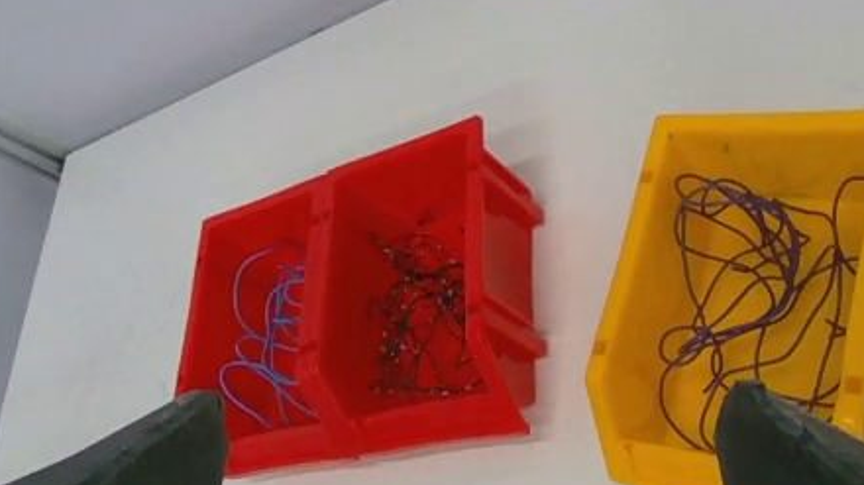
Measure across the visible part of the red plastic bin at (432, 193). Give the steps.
Actual size ≈ 18.3 cm
Opposite edges: (341, 168), (381, 452)
Apparent size = √((381 − 341)² + (452 − 168)²) = 287 px
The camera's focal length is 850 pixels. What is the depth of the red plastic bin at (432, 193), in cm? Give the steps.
Depth = focal length × actual size / apparent size = 850 × 18.3 / 287 = 54.2 cm
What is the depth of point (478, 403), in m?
0.465
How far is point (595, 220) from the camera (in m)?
0.520
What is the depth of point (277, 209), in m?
0.580
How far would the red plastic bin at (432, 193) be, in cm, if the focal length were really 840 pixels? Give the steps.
Depth = focal length × actual size / apparent size = 840 × 18.3 / 287 = 53.6 cm
